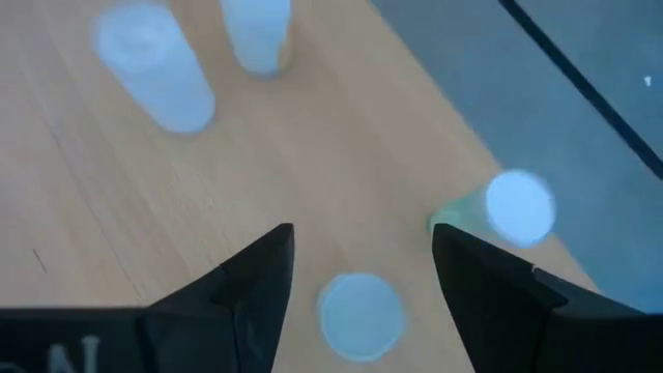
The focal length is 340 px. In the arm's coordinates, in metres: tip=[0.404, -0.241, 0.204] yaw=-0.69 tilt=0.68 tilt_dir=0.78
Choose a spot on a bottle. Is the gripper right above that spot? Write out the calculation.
Bottle: pixel (361, 313)
Spot straight below the gripper: (342, 259)
Error right in the image ≈ -0.001 m
Error up in the image ≈ -0.023 m
Image right, in the arm's axes = (cos(yaw), sin(yaw)) = (cos(-0.69), sin(-0.69)) = (0.771, -0.637)
Image up, in the arm's axes = (-sin(yaw), cos(yaw)) = (0.637, 0.771)
Move = error right × image right + error up × image up = -0.001 × (0.771, -0.637) + (-0.023) × (0.637, 0.771) = (-0.015, -0.017) m
Goal = tip + move = (0.404, -0.241) + (-0.015, -0.017) = (0.389, -0.258) m
Length of the move = √((-0.015)² + (-0.017)²) = 0.023 m
Lined up (within 0.02 m)? 0.023 ≥ 0.02, so no
